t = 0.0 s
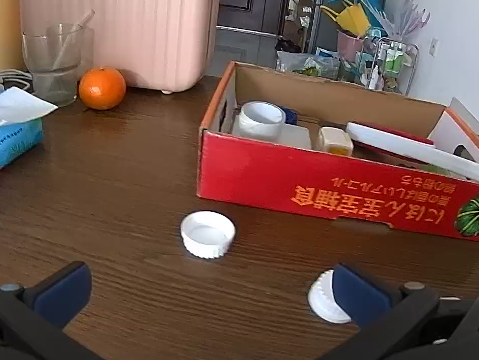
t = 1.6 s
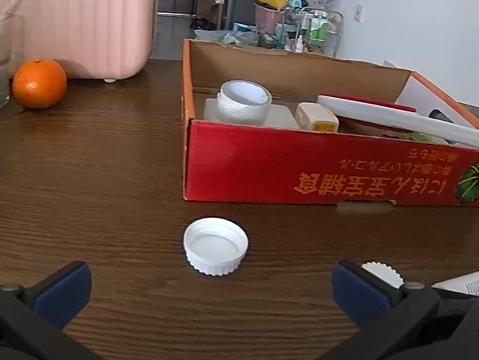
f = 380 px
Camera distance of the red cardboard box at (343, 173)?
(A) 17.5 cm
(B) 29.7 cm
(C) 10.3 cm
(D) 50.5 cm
(B)
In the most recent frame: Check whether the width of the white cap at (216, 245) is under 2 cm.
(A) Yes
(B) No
(B)
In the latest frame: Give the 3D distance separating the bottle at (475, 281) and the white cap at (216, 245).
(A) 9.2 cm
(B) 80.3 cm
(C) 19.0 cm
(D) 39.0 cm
(C)
